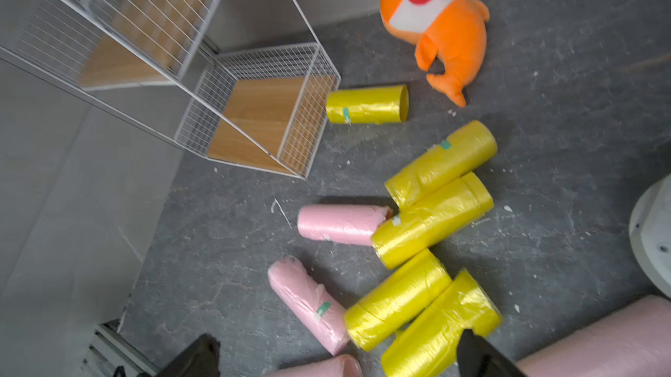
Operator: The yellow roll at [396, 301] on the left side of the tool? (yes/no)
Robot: no
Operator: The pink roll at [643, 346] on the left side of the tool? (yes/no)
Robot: no
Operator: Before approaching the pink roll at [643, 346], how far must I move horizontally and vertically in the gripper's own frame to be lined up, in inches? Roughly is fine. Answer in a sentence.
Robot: It's 10 in right and 5 in down in the gripper's frame.
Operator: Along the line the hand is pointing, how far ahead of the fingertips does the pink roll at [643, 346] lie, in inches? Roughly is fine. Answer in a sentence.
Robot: Depth-wise, along the approach, the pink roll at [643, 346] lies in front of the fingers by 3 in.
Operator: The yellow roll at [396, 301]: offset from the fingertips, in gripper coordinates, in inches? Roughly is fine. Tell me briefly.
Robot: It's 2 in right, 6 in down and 6 in forward.
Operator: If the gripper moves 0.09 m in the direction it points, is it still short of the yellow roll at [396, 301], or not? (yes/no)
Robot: yes
